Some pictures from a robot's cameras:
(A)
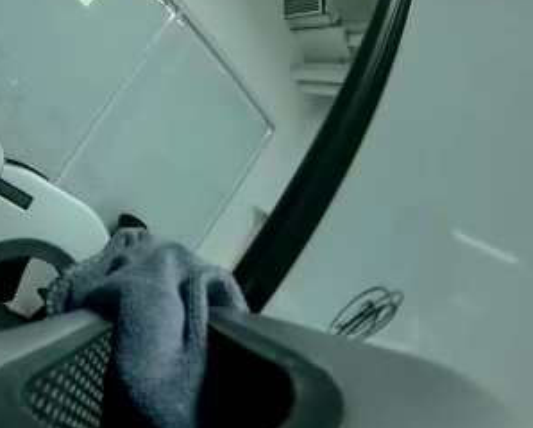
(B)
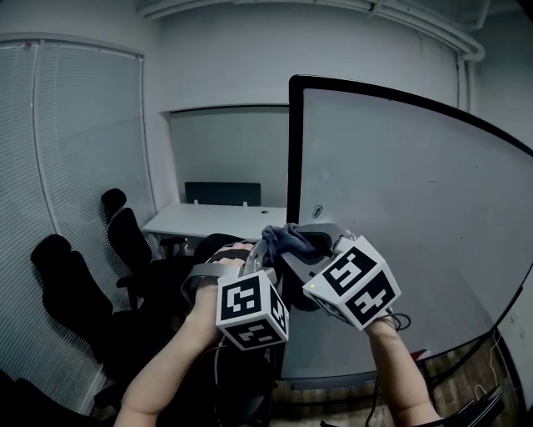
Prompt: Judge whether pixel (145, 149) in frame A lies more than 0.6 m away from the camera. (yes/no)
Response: Yes.

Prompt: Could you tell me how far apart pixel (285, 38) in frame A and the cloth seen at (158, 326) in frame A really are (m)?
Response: Approximately 2.18 m.

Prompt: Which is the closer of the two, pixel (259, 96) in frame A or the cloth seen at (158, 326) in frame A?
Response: The cloth seen at (158, 326) in frame A.

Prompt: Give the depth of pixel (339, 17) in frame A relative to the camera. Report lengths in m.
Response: Approximately 1.74 m.

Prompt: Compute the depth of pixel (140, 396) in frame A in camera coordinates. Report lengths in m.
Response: Approximately 0.07 m.

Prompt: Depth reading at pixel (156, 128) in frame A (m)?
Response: Approximately 1.36 m.

